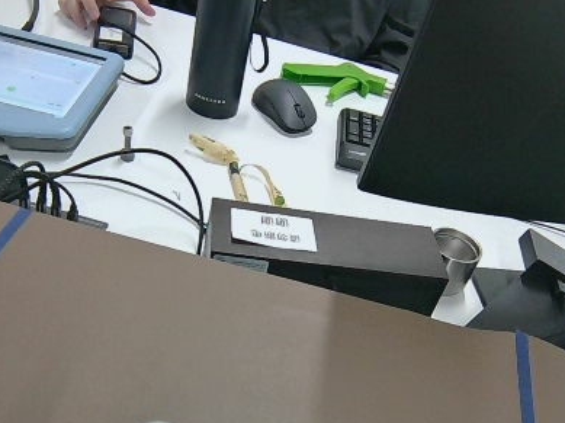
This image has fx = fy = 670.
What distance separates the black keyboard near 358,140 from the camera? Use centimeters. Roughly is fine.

The depth is 89 cm.

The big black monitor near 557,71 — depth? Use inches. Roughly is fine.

Approximately 20 in.

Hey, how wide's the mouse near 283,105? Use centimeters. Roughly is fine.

About 7 cm.

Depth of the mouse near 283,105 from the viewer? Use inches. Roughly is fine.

That's 35 in.

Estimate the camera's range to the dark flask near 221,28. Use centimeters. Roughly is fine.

80 cm from the camera.

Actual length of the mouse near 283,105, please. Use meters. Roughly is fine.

Estimated 0.10 m.

